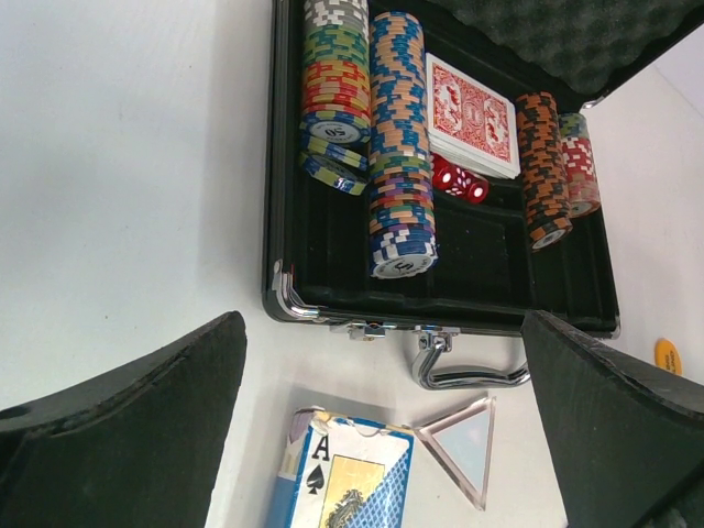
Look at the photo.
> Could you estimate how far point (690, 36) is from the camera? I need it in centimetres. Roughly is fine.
61cm
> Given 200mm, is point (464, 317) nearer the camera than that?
No
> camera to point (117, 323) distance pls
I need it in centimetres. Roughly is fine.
21cm
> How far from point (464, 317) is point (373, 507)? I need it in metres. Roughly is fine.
0.12m
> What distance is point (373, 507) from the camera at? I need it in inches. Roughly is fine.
9in
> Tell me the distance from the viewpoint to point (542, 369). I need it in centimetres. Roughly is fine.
13cm
